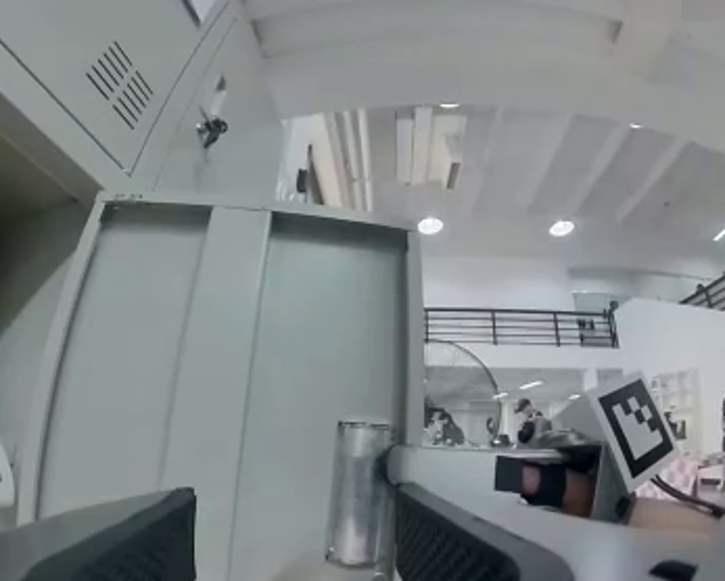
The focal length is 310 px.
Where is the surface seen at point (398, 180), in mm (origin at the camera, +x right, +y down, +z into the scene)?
(606, -1789, 5189)

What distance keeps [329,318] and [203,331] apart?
0.297ft

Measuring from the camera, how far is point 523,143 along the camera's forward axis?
416.7 cm

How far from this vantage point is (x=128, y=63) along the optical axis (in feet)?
0.707

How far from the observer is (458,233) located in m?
5.825

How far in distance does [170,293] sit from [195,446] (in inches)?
4.27

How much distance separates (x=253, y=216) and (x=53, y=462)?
234 millimetres

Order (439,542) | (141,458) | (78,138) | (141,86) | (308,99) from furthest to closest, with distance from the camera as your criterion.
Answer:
(308,99) → (141,86) → (78,138) → (141,458) → (439,542)

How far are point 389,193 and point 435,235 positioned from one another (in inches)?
47.86

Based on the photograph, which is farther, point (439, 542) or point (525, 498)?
point (525, 498)

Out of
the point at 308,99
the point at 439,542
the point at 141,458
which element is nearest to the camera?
the point at 439,542

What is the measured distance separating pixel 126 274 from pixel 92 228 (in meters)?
0.048

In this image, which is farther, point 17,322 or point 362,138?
point 362,138

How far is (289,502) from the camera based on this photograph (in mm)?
171

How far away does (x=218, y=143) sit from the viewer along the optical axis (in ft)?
1.293

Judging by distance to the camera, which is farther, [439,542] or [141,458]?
[141,458]

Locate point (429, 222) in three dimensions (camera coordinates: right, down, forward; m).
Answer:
(1.179, -1.190, 5.636)

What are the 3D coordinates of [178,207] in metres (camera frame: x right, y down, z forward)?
(-0.139, -0.068, 0.218)

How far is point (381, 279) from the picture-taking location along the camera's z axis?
0.257 meters

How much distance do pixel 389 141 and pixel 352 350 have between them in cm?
497.5

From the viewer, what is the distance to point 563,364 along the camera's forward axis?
222.33 inches

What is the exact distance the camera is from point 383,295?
0.252m

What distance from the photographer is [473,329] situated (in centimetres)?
598.6
